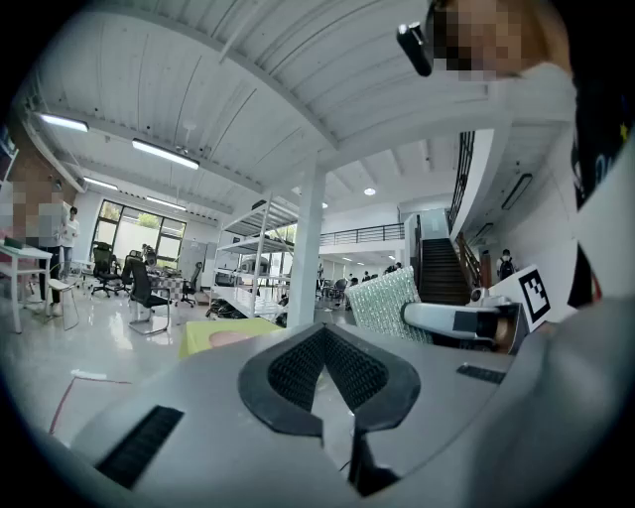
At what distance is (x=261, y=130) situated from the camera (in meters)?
1.690

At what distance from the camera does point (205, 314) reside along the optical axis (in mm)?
2475

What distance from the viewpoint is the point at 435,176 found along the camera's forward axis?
4969mm

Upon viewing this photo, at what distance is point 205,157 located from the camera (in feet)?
6.824

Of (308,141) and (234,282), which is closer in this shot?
(308,141)

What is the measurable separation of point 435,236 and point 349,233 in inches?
185.24

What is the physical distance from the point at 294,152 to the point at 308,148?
25.1cm

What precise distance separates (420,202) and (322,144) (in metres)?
7.205

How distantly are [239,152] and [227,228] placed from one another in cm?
150.5

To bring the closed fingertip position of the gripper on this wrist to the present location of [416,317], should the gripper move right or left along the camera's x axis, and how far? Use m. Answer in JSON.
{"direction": "right", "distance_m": 0.087}

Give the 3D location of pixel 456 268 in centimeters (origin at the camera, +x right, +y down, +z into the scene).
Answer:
(454.5, 57.0, 395.3)

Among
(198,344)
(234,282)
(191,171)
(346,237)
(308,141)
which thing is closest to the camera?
(198,344)

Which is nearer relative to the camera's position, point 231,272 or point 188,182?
point 231,272

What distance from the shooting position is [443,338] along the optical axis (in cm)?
11.9

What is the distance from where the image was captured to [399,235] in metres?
7.197

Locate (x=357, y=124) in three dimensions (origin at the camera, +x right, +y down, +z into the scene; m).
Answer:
(0.476, -1.623, 1.546)

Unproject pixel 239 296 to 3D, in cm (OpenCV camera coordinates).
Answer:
(-137.5, 76.6, 231.7)

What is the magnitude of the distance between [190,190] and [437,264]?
317.60 inches

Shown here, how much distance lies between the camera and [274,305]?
210.2 centimetres

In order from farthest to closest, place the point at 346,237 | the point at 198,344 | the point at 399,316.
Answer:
the point at 346,237, the point at 198,344, the point at 399,316

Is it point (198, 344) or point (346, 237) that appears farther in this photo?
point (346, 237)

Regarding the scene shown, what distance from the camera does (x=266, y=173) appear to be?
105.03 inches

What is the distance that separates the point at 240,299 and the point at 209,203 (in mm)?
3443

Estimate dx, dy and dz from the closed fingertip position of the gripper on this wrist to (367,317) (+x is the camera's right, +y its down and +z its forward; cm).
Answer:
(4.8, 2.4, 5.5)

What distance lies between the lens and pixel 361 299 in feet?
0.562

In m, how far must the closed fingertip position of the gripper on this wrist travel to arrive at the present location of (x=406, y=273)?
0.102

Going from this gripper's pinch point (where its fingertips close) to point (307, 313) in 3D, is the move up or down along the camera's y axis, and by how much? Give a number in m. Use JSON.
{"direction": "down", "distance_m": 0.697}
